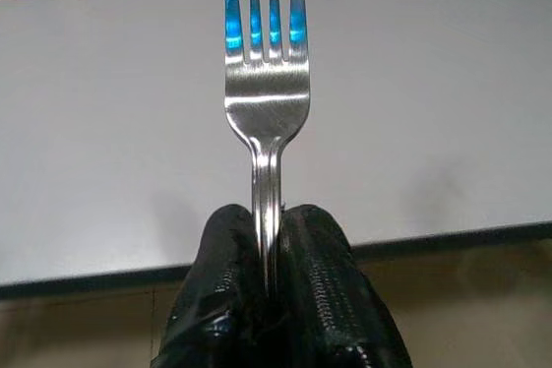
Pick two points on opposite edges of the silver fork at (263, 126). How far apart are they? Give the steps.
Physical size: about 2.0 cm
Edge pixels: (230, 126), (302, 126)
Size in pixels = 302 - 230 = 72 px
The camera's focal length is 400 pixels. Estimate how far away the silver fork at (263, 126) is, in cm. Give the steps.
Distance = focal length * physical size / size in pixels = 400 * 2.0 / 72 = 11.1 cm
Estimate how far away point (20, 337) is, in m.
0.887
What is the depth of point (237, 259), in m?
0.072
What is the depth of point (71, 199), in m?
0.264
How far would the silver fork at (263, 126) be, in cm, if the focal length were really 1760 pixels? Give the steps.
Distance = focal length * physical size / size in pixels = 1760 * 2.0 / 72 = 48.9 cm
